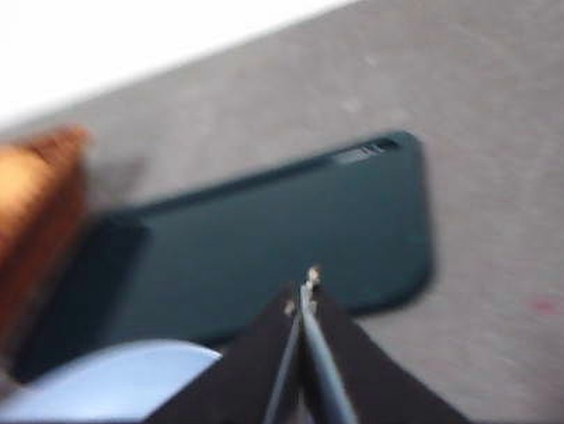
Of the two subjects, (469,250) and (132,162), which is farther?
(132,162)

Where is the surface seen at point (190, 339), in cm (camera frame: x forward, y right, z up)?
(35.3, -5.0, -6.9)

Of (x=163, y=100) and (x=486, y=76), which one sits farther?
(x=163, y=100)

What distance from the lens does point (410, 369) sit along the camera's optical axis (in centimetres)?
27.8

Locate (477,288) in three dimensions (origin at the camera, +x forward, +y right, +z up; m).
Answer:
(0.299, 0.092, -0.036)

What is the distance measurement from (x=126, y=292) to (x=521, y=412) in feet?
0.837

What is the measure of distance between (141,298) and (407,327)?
0.179 meters

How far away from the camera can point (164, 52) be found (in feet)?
2.530

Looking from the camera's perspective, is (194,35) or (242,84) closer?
(242,84)

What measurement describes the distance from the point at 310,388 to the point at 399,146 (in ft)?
1.056

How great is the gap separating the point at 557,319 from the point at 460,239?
0.240ft

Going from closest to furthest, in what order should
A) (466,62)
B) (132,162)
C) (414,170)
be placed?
(414,170) → (466,62) → (132,162)

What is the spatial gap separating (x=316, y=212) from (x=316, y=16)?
1.305ft

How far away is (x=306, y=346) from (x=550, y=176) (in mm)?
268

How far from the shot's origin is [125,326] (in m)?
0.385

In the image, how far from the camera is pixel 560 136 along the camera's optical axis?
14.27 inches

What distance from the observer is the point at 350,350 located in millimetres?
101

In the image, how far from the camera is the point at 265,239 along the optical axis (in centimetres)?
39.6

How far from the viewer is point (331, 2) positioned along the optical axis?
2.321 feet

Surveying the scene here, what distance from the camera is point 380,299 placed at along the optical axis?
0.312 meters

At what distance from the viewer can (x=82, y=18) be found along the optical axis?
75.8cm

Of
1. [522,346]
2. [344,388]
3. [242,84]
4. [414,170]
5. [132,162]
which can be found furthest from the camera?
[242,84]

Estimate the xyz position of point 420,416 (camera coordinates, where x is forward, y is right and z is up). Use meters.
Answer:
(0.082, 0.018, -0.026)
